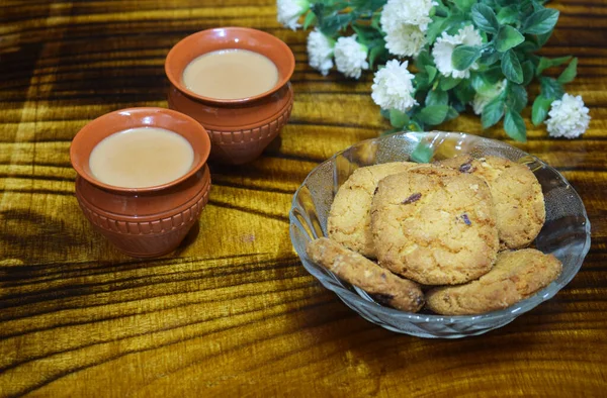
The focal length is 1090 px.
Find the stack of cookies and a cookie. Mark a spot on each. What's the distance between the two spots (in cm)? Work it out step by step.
Stack of cookies: at (439, 234), depth ≈ 54.2 cm
Cookie: at (498, 284), depth ≈ 52.4 cm
Gap in the image plane ≈ 3.5 cm
Depth gap = 54.2 − 52.4 = 1.8 cm
Total distance = √(gap in the image plane² + depth gap²) = √(3.5² + 1.8²) = 3.9 cm
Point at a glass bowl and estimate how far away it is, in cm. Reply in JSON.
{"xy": [441, 145], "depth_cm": 62.9}
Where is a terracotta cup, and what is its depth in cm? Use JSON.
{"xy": [148, 204], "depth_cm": 56.1}
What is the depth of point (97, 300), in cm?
57.5
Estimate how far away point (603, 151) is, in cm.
67.9
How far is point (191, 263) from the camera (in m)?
0.597
